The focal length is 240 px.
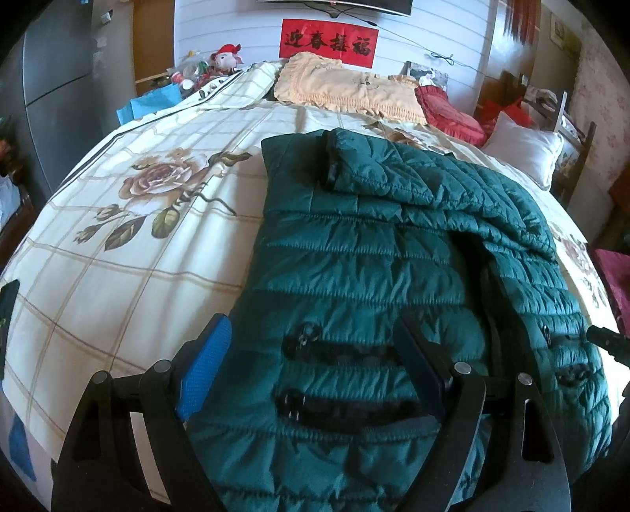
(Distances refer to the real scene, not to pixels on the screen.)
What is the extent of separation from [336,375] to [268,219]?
15.8cm

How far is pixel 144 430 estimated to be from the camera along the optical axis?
0.367 ft

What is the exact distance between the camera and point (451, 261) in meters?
0.213

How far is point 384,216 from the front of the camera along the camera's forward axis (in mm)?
236

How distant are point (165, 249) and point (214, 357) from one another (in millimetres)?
189

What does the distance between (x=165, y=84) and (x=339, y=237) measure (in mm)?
1258

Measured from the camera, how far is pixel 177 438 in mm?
42

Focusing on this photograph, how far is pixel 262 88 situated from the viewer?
2.675 feet

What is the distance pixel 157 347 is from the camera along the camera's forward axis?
160mm

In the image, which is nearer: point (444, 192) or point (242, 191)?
point (444, 192)

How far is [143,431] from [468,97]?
5.455 ft

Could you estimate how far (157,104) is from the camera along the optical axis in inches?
27.43

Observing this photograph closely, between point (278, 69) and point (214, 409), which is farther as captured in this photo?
point (278, 69)

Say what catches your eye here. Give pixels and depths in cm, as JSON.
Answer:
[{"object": "yellow pillow", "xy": [347, 91], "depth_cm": 83.2}, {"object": "bed", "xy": [130, 276], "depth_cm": 20.2}, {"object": "dark green quilted jacket", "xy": [374, 276], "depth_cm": 19.5}]

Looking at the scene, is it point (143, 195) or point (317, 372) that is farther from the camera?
point (143, 195)

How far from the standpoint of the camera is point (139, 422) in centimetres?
11.6

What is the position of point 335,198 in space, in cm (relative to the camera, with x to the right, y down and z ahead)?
(2.4, -5.9, 23.7)

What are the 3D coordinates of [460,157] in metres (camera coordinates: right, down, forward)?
(0.393, -0.264, 0.512)
